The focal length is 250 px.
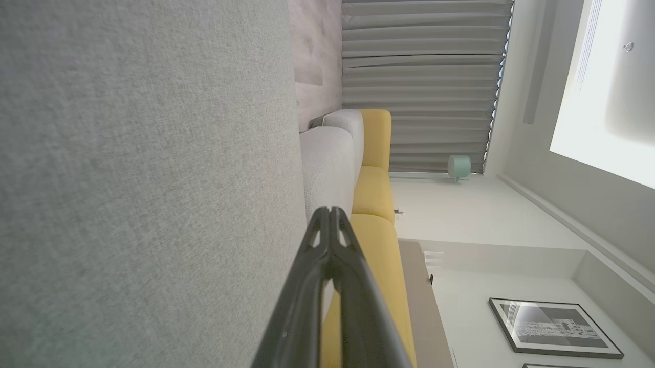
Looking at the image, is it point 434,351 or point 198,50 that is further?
point 434,351

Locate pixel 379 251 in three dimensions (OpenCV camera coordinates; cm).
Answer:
(28.2, 30.9, 135.8)

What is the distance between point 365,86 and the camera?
335.9cm

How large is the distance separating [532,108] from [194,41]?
3.771 meters

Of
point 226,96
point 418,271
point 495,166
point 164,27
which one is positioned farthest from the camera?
point 495,166

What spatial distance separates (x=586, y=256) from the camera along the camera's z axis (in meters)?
1.794

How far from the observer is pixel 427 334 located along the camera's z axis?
4.017ft

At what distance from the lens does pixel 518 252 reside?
188.8 centimetres

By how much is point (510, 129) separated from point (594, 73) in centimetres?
112.6

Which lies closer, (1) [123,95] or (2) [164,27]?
(1) [123,95]

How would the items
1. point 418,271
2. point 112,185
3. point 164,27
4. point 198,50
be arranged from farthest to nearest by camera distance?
point 418,271
point 198,50
point 164,27
point 112,185

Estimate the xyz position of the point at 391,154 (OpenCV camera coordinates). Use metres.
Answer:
(0.922, -0.582, 3.624)

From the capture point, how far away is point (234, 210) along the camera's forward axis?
0.211 m

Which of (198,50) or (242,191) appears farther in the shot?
(242,191)

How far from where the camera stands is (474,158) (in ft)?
11.349

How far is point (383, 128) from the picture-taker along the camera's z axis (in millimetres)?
2729

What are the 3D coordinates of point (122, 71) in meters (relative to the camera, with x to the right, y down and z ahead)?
(-0.099, -0.060, 0.116)

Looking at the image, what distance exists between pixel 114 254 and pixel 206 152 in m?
0.086

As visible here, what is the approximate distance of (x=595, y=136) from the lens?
6.837 ft

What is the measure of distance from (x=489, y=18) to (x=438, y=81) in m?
0.859

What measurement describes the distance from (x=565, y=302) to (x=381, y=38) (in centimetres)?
325.6

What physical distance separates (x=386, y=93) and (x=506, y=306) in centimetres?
275.4

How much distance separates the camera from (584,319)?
4.942ft
